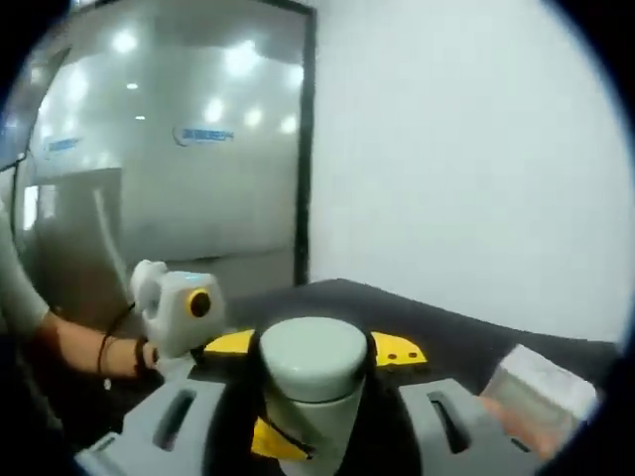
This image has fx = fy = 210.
(1) Tell me the distance from the viewpoint to the spot at (283, 392). (in mm) No need to be exact.
Solution: 77 millimetres
(2) State how much farther from the camera the spot at (328, 132) is than the spot at (208, 355). (in mm) No need to be exact.
Solution: 687 millimetres
(3) Camera distance of the spot at (276, 257) (mm)? No need to be exact.
Solution: 861 millimetres
(4) What's the camera's distance to the spot at (245, 121) (mm)? No need to be exact.
Solution: 693 millimetres
(5) 1400 millimetres — is the spot at (179, 214) closer than that to the camera? Answer yes or no.
Solution: yes
(6) Give the 3D distance separating the spot at (283, 392) and the spot at (328, 132). (in mm) No need to be exact.
Solution: 845 millimetres
(7) How far away does the spot at (438, 232) sit from the point where this was shot (mm)? No need to be exact.
Solution: 464 millimetres
